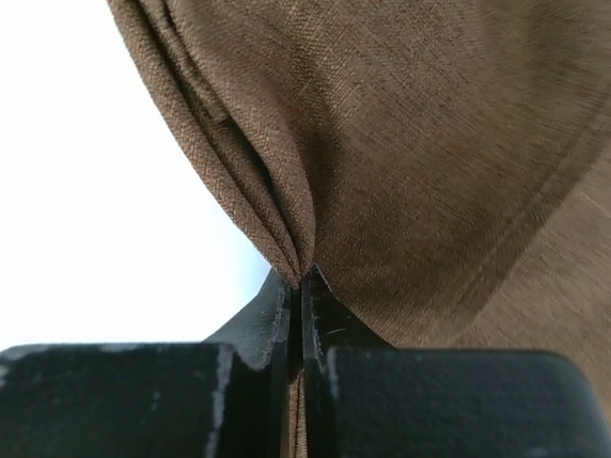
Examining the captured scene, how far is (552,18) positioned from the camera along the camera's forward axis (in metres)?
0.144

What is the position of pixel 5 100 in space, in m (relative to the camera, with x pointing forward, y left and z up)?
(0.159, 0.115, 0.049)

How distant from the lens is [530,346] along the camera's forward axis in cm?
16.9

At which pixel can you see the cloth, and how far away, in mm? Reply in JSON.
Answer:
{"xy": [435, 122], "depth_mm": 151}

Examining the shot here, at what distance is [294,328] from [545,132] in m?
0.122

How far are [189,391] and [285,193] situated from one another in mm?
103

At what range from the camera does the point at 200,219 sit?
6.81 inches

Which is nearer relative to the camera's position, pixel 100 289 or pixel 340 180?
pixel 340 180

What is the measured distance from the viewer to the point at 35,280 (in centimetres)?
18.0

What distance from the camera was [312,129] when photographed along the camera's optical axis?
14.5 centimetres

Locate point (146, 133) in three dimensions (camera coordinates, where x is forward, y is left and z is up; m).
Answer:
(0.163, 0.062, 0.037)

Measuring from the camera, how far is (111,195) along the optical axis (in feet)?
0.560

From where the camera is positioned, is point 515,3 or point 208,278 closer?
point 515,3

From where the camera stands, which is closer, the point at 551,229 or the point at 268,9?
the point at 268,9

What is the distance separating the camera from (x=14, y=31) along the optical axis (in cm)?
15.2

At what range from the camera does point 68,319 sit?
18.7 centimetres

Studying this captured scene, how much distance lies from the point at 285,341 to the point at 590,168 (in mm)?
140

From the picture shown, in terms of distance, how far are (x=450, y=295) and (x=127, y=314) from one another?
13.6 cm
